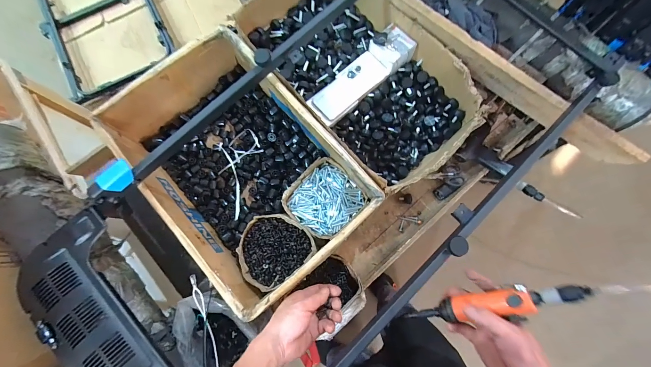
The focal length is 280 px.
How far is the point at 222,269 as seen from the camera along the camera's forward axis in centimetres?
53.9

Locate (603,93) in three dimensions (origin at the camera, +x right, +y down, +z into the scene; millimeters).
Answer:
(602, -195, 597)

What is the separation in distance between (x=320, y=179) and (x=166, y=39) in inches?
50.24

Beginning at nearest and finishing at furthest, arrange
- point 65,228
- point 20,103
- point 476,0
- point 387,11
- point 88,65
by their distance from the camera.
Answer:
point 65,228
point 476,0
point 387,11
point 20,103
point 88,65

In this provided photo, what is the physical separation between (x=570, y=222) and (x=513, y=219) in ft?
0.89

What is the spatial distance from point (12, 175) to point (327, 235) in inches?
25.18

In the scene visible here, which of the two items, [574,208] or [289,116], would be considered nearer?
[289,116]

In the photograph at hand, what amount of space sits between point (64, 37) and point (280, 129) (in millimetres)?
1537

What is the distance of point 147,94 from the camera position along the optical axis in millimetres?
602

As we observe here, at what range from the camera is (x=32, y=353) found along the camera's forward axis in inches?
17.84

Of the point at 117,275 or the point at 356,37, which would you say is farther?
the point at 356,37

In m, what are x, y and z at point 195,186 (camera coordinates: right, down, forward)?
(-0.316, 0.006, 0.672)

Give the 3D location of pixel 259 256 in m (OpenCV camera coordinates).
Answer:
(-0.146, 0.162, 0.609)

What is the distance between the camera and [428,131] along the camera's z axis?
70.1 centimetres

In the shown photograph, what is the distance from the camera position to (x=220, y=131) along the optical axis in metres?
0.72

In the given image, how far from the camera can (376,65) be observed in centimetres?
69.6

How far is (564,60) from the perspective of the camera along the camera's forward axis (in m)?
0.59

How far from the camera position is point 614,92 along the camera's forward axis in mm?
585

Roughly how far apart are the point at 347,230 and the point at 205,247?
0.29 metres

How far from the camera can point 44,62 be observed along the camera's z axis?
1.46 m

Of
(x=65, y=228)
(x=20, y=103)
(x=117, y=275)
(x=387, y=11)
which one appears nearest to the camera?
(x=65, y=228)

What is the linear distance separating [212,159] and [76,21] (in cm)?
144.5

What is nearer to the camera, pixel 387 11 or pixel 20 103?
pixel 387 11
